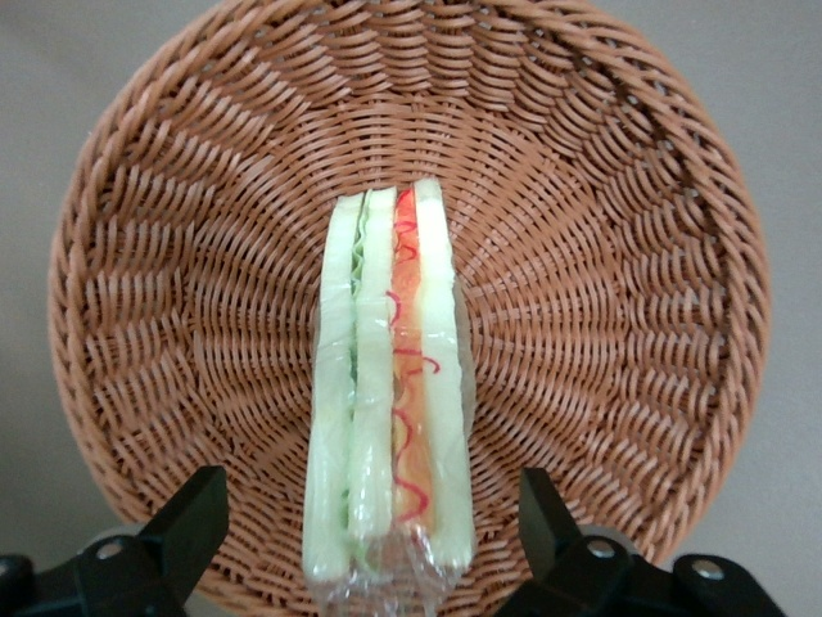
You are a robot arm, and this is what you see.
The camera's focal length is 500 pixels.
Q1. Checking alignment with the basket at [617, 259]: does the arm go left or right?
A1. right

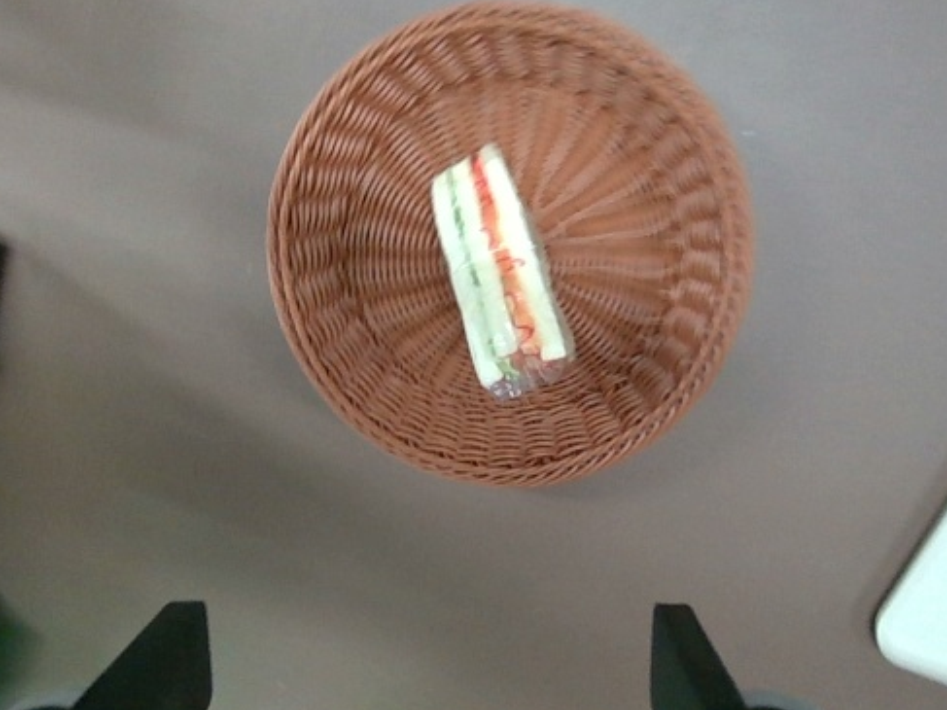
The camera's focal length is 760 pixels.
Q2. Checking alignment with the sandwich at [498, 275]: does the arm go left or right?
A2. right

